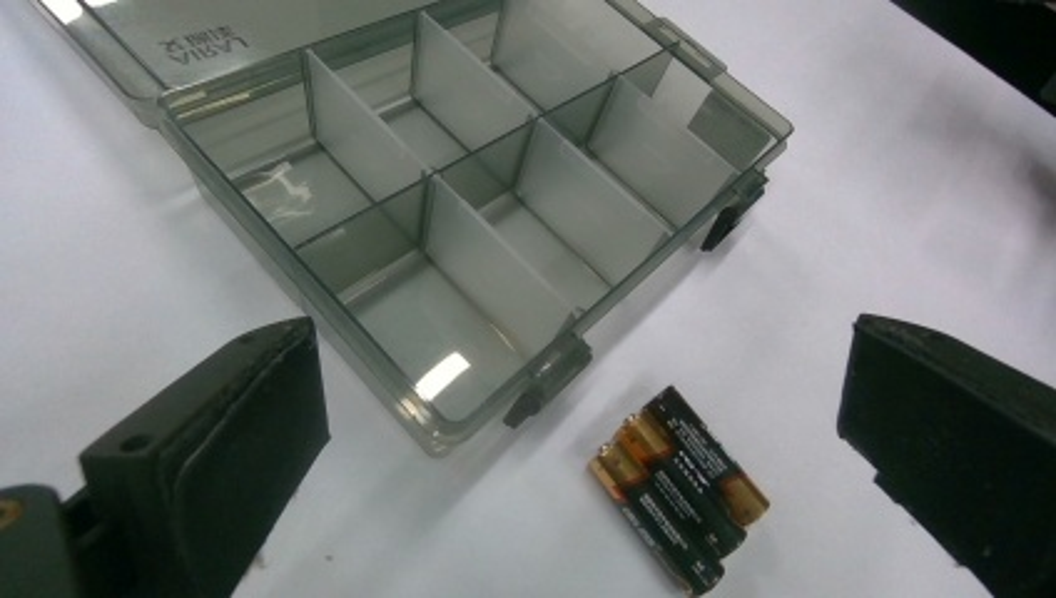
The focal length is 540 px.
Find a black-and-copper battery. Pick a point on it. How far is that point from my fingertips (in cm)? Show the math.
Where the fingertips would meet: pixel (574, 335), depth ≈ 11.4 cm
Black-and-copper battery: pixel (668, 407), depth ≈ 18.0 cm
Ahead = object depth − fingertip depth = 18.0 − 11.4 = 6.6 cm
Right of the fingertips ≈ 3.7 cm
Down from the fingertips ≈ 2.9 cm
Total distance = √(ahead² + right² + down²) = √(6.6² + 3.7² + 2.9²) = 8.1 cm
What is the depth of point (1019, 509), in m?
0.060
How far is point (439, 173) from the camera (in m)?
0.166
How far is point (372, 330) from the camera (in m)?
0.178
